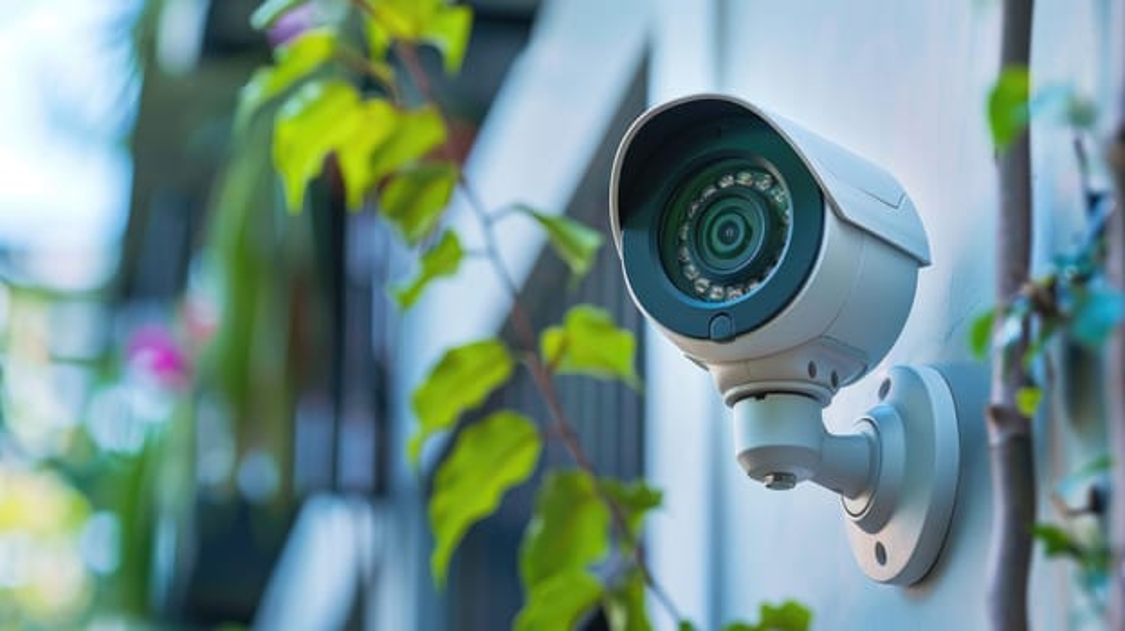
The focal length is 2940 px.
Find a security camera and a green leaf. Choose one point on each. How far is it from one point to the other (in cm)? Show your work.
Security camera: pixel (790, 303), depth ≈ 80.9 cm
Green leaf: pixel (478, 478), depth ≈ 104.7 cm
Difference across the image ≈ 11.1 cm
Depth difference = 104.7 − 80.9 = 23.8 cm
Distance = √(difference across the image² + depth difference²) = √(11.1² + 23.8²) = 26.3 cm
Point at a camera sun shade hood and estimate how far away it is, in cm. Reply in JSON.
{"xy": [823, 163], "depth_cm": 81.3}
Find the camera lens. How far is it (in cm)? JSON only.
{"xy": [725, 229], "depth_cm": 84.0}
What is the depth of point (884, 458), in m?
0.867
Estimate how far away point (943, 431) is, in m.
0.851
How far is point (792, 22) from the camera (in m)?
1.119
